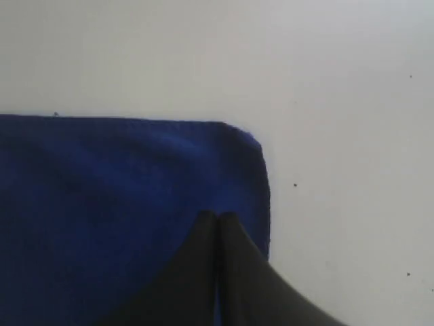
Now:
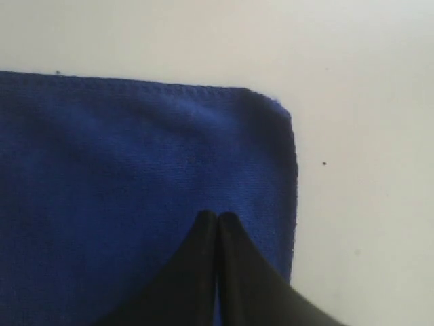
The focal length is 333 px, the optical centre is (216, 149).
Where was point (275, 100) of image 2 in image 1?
[248, 133]
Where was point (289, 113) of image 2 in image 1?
[260, 144]
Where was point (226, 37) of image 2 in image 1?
[204, 78]
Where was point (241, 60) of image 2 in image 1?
[217, 97]
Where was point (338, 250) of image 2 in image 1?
[308, 262]
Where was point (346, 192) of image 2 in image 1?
[313, 210]
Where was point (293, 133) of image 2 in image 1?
[264, 161]
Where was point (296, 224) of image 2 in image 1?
[269, 240]
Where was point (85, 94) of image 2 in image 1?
[80, 131]
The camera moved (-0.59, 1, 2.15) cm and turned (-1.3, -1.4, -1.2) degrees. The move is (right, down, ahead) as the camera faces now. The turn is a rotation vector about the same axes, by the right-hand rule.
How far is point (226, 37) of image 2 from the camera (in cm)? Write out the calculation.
Same point in image 1: (204, 78)
Lens distortion: small
Without the rotation = (204, 78) rotated by (1.3, 1.4, 1.2) degrees = (214, 70)
Shift in y = 70 - 37 = 33 px
Pixels from centre = 70 - 149 = -79 px
Depth = (focal length * move down - pixels from centre * move ahead) / shift = (333 * 1 - (-79) * 2.15) / 33 = (333 - (-169.85)) / 33 = 502.85 / 33 = 15.2 cm
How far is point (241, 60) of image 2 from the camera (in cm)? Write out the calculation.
Same point in image 1: (217, 97)
Lens distortion: small
Without the rotation = (217, 97) rotated by (1.3, 1.4, 1.2) degrees = (226, 89)
Shift in y = 89 - 60 = 29 px
Pixels from centre = 89 - 149 = -60 px
Depth = (focal length * move down - pixels from centre * move ahead) / shift = (333 * 1 - (-60) * 2.15) / 29 = (333 - (-129)) / 29 = 462 / 29 = 15.9 cm
